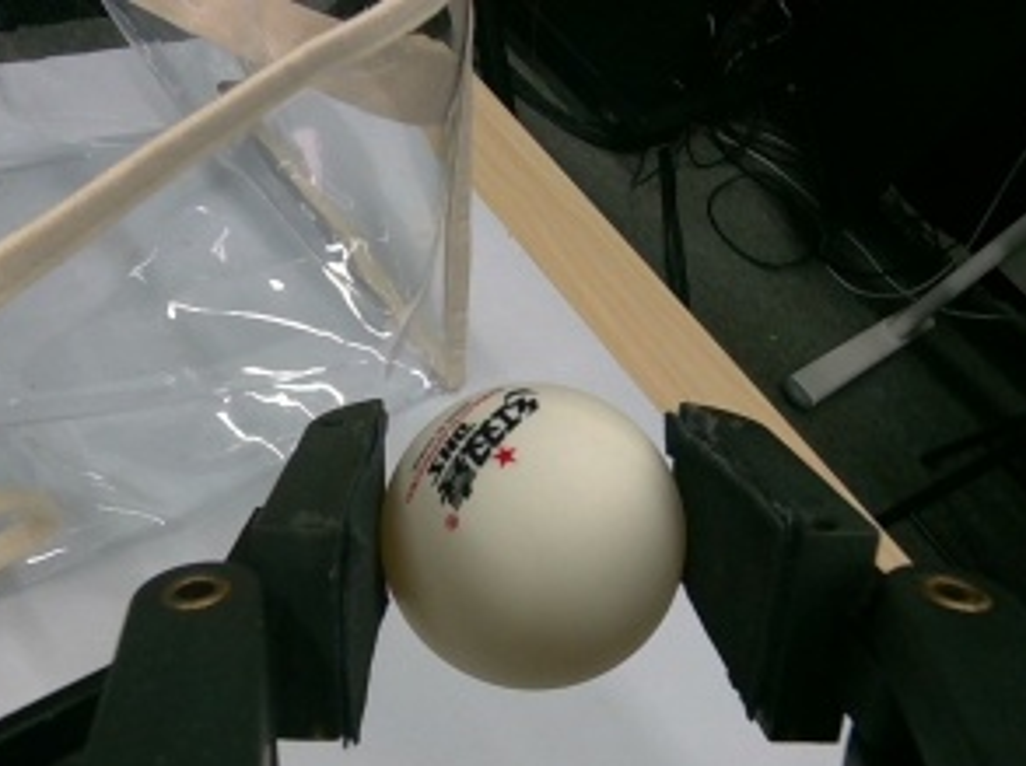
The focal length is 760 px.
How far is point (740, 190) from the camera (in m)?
1.680
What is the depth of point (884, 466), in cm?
136.8
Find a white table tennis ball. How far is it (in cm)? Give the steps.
Pixel: (534, 519)
Opposite edges: (532, 386), (532, 687)
Size in the image = 687 - 386 = 301 px
Physical size ≈ 3.7 cm
Depth = focal length * physical size / size in the image = 760 * 3.7 / 301 = 9.3 cm
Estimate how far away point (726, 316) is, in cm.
146.4
